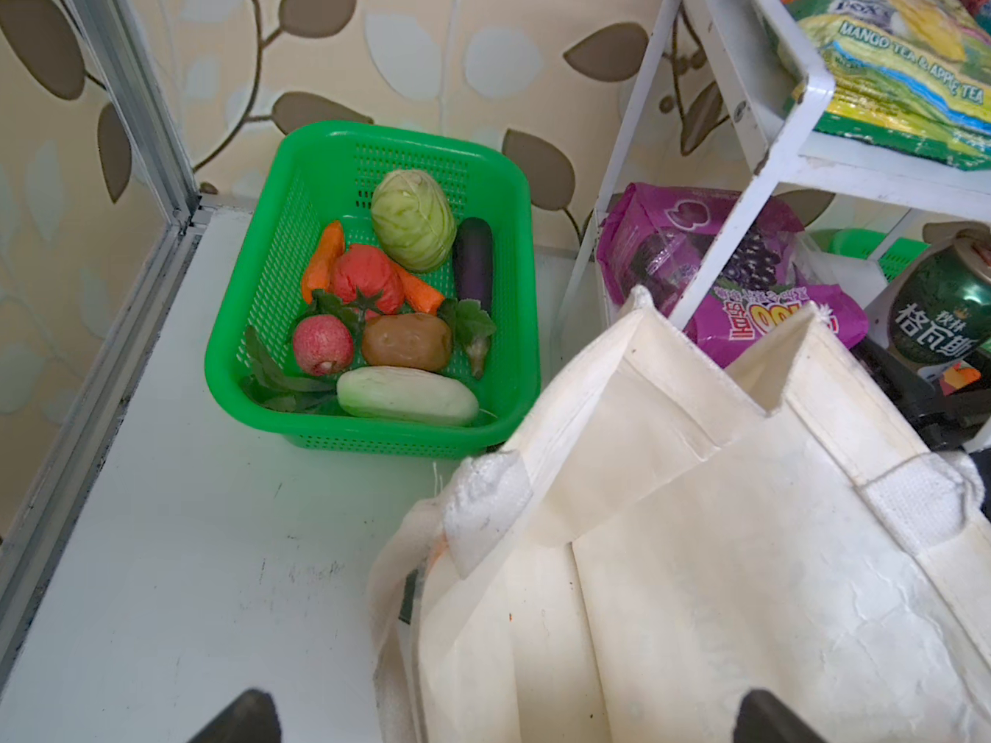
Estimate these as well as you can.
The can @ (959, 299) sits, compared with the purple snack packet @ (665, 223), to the right in the photo.
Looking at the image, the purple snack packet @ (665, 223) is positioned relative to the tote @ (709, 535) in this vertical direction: up.
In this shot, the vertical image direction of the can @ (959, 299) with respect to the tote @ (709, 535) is up.
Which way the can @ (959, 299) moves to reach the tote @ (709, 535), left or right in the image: left.
